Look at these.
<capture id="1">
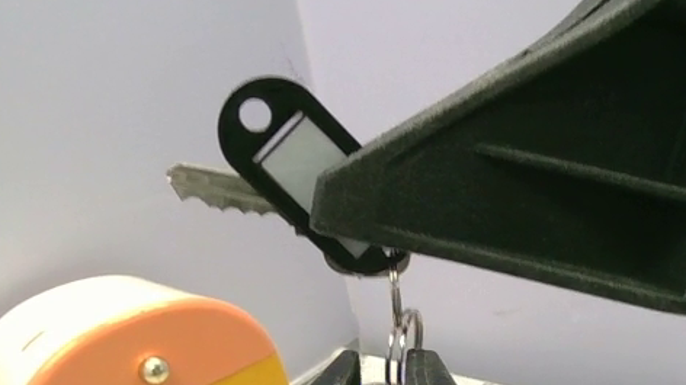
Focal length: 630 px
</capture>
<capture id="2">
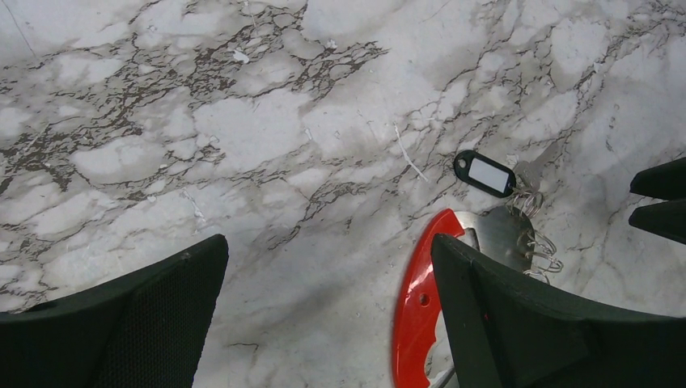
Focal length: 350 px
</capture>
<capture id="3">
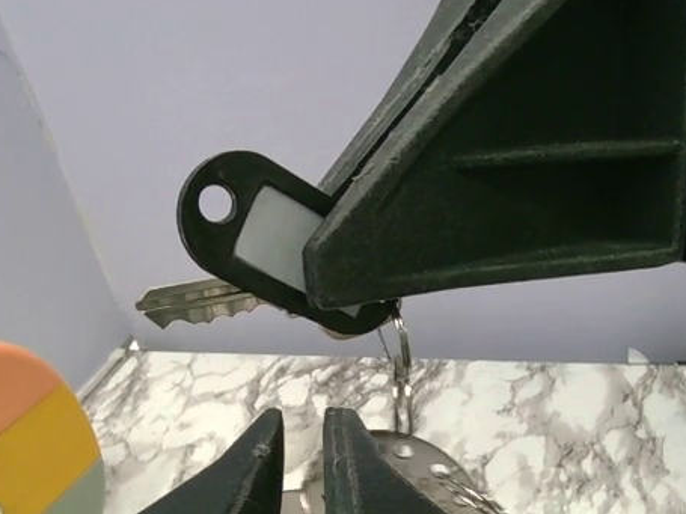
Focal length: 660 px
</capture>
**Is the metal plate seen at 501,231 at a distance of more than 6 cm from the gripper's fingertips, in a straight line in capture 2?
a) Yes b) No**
a)

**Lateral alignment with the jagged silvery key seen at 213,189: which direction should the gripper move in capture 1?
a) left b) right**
a)

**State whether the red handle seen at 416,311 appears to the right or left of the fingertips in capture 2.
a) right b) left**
a)

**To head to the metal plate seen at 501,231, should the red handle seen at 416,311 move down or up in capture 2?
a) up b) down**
a)

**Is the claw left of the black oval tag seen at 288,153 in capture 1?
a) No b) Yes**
a)

